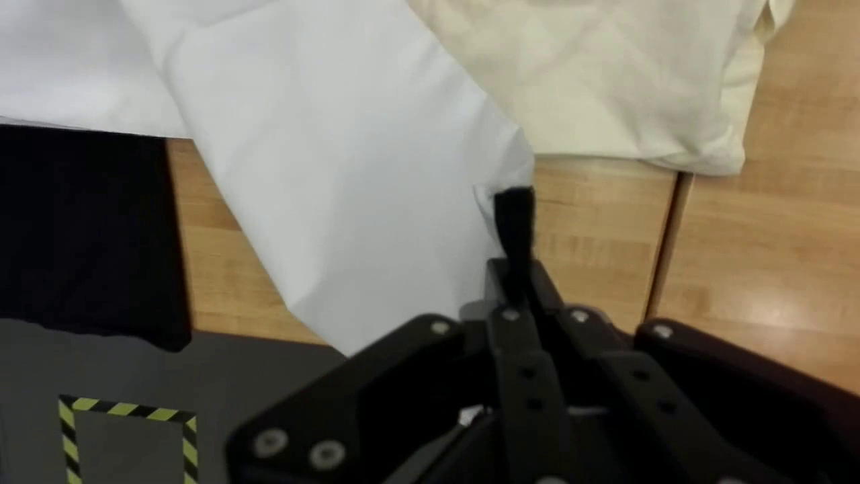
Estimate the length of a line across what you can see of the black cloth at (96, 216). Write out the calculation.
Real size ≈ 18.0 cm
Endpoints: (96, 132), (96, 334)
Size in the image = 334 − 132 = 202 px
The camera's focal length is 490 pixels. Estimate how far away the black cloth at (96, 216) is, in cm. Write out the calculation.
Distance from the camera = focal length × real size / size in the image = 490 × 18.0 / 202 = 43.7 cm
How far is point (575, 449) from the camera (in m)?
0.074
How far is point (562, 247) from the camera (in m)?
0.392
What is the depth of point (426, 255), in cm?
17.8
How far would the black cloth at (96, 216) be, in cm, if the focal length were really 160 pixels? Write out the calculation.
Distance from the camera = focal length × real size / size in the image = 160 × 18.0 / 202 = 14.3 cm
